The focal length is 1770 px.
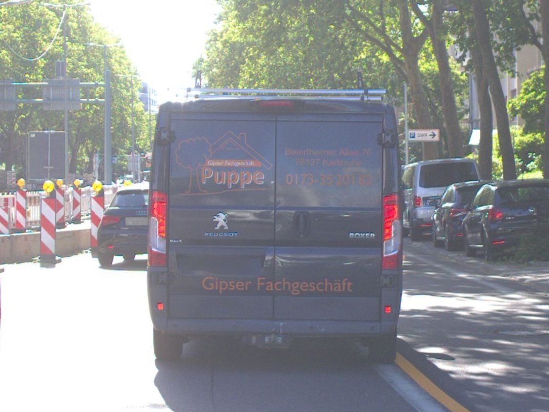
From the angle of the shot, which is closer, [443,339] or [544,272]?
[443,339]

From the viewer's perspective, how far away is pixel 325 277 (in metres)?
13.4

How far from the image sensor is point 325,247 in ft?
44.5

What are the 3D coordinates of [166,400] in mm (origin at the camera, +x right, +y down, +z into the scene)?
(-746, 1339, 12268)

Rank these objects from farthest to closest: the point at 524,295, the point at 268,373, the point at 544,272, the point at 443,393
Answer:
1. the point at 544,272
2. the point at 524,295
3. the point at 268,373
4. the point at 443,393

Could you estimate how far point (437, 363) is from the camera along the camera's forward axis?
49.2ft

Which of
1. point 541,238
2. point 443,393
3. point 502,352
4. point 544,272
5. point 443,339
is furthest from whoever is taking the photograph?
point 541,238

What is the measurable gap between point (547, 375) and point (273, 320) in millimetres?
2352

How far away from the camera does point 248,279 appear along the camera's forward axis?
13.5 meters

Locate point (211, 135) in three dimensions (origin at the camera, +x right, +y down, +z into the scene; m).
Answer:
(-0.48, -0.53, 13.51)

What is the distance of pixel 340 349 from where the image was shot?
14.2 meters

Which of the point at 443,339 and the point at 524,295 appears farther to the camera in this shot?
the point at 524,295

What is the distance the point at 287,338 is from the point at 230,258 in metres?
0.77

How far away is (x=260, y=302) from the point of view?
13505mm

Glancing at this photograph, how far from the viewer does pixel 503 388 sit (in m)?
13.4

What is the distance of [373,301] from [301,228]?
776 millimetres

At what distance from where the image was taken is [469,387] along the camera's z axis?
1344 centimetres

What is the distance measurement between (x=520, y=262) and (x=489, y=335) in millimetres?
14178

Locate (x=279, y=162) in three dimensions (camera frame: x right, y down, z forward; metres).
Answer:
(0.04, -0.33, 13.48)

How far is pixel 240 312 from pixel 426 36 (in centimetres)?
5527

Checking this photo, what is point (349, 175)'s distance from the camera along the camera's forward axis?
44.3ft

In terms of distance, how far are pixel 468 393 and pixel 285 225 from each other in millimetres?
1879

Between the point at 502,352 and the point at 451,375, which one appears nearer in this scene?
the point at 451,375
